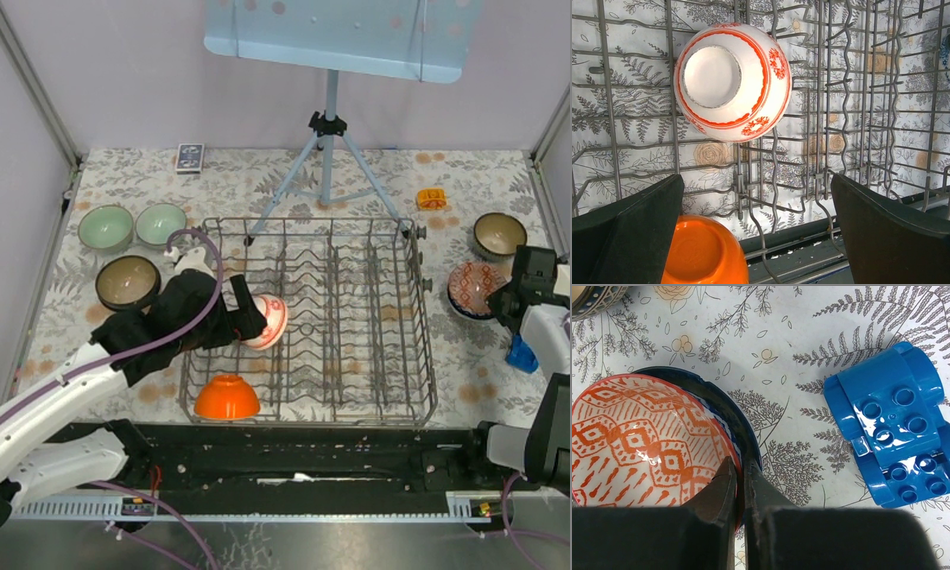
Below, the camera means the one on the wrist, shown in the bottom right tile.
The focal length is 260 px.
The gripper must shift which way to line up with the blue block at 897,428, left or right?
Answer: right
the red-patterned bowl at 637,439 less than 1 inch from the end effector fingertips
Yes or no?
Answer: no
